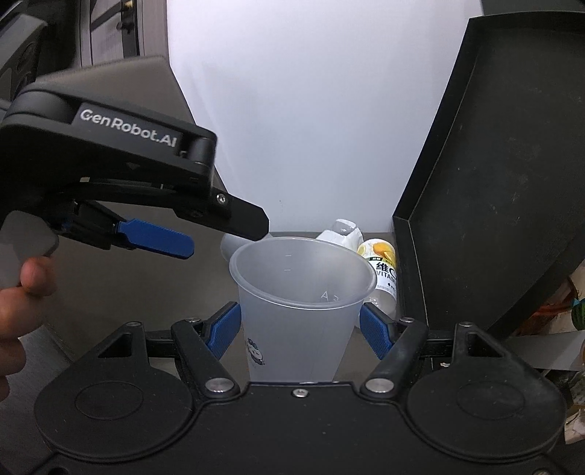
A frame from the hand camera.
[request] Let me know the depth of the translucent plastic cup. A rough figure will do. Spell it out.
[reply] one hundred four millimetres
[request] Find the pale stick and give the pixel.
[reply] pale stick not found
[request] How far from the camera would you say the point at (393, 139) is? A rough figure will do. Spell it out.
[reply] three hundred ninety-four millimetres
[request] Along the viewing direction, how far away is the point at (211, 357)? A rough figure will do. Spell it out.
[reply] seventy-two millimetres
